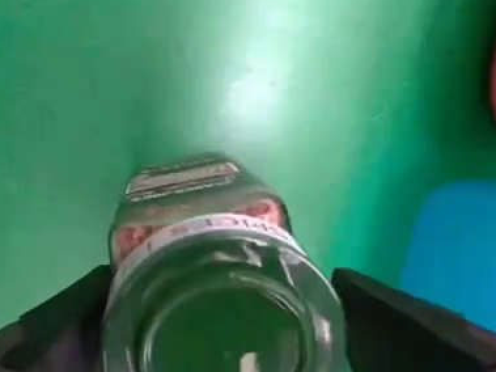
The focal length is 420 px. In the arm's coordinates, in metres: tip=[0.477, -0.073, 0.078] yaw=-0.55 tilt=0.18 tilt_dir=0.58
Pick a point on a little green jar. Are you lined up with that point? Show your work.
Little green jar: pixel (220, 328)
Going straight down, the gripper lands at: (229, 284)
Error right in the image ≈ -0.008 m
Error up in the image ≈ 0.005 m (measured parallel to the ground, though from here the point appears below the landing spot)
Image right, in the arm's axes = (cos(yaw), sin(yaw)) = (cos(-0.55), sin(-0.55)) = (0.853, -0.523)
Image up, in the arm's axes = (-sin(yaw), cos(yaw)) = (0.523, 0.853)
Move = error right × image right + error up × image up = -0.008 × (0.853, -0.523) + 0.005 × (0.523, 0.853) = (-0.004, 0.008) m
Target = tip + move = (0.477, -0.073) + (-0.004, 0.008) = (0.473, -0.065) m
Length of the move = √((-0.004)² + 0.008²) = 0.009 m
Lined up (within 0.02 m)? 0.009 < 0.02, so yes
